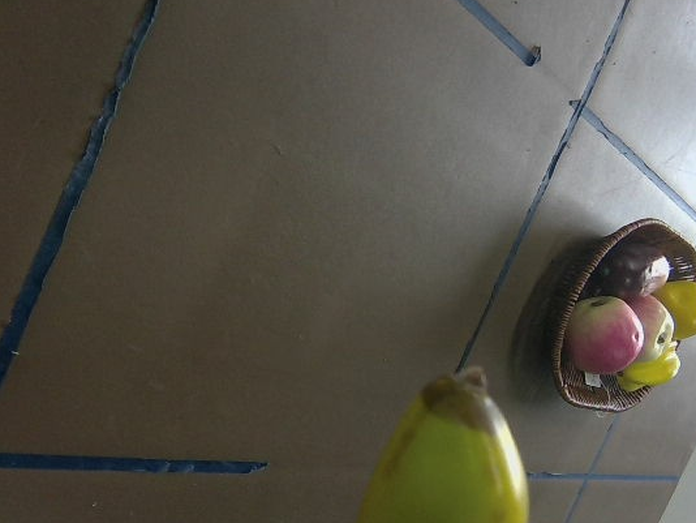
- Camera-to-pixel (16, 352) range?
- 34.4 cm.
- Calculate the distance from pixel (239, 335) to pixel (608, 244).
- 39.0 cm.
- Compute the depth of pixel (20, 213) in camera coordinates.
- 32.2 cm.
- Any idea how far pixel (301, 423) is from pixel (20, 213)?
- 26.5 cm.
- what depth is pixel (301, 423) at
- 49.1 cm.
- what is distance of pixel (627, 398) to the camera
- 75.7 cm.
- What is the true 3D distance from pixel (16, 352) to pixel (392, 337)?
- 28.5 cm.
